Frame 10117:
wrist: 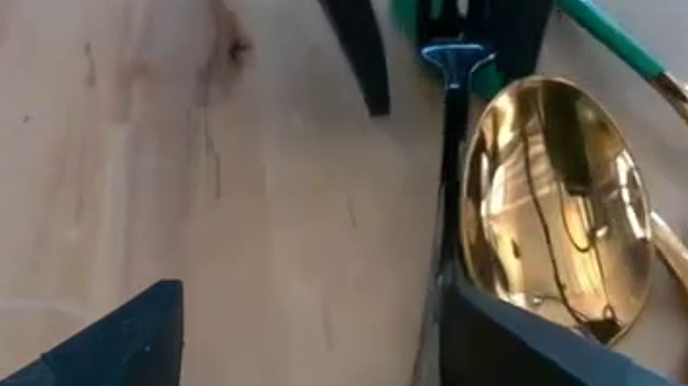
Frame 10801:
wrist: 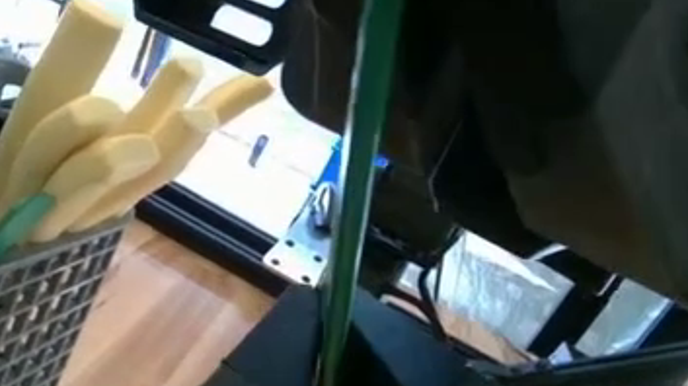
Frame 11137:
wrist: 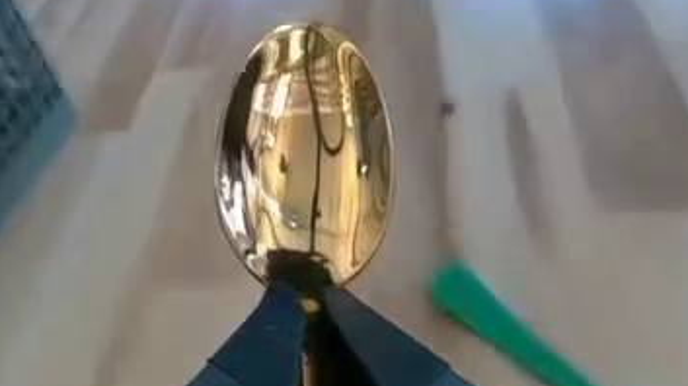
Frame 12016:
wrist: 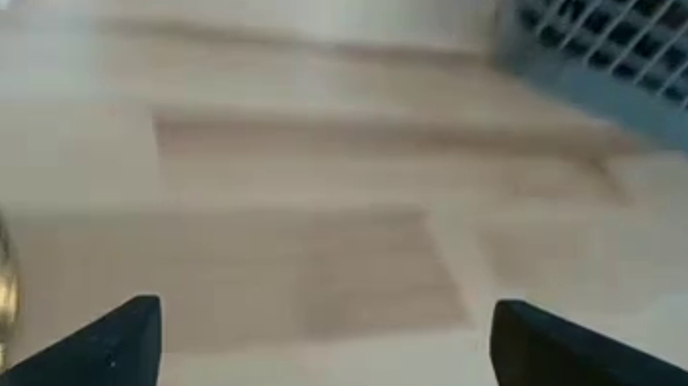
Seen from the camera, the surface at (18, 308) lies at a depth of 13.5 cm.
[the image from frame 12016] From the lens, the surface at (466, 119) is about 26.2 cm away.
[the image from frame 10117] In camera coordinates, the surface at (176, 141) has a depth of 16.8 cm.
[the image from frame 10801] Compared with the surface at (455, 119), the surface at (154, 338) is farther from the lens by 32.1 cm.
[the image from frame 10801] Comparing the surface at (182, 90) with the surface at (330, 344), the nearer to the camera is the surface at (330, 344).
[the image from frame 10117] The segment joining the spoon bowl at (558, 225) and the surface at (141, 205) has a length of 9.6 cm.
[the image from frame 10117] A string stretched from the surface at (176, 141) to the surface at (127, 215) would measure 2.6 cm.
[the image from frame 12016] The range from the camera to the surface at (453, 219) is 21.9 cm.
